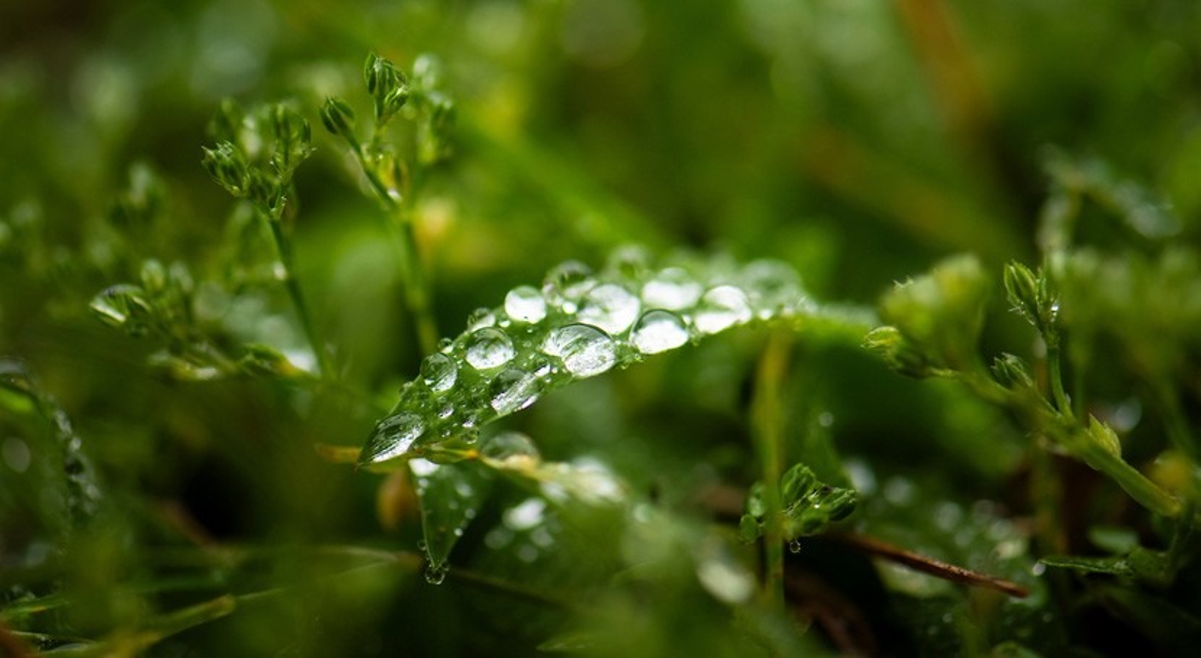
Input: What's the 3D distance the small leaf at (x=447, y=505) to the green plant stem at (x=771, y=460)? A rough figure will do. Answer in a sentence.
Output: Taking depth into account, the small leaf at (x=447, y=505) and the green plant stem at (x=771, y=460) are 2 cm apart.
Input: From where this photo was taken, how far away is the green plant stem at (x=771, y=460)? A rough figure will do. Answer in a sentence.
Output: The distance between the lens and the green plant stem at (x=771, y=460) is 9 cm.
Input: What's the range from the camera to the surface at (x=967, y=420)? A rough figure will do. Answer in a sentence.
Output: The camera sees the surface at (x=967, y=420) at a depth of 11 cm.
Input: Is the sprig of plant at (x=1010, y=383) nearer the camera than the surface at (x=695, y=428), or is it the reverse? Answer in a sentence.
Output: Checking the sprig of plant at (x=1010, y=383) against the surface at (x=695, y=428), the one with less depth is the sprig of plant at (x=1010, y=383).
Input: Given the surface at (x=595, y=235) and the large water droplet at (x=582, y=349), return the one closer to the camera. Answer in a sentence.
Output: Of the surface at (x=595, y=235) and the large water droplet at (x=582, y=349), the lower depth value goes to the large water droplet at (x=582, y=349).
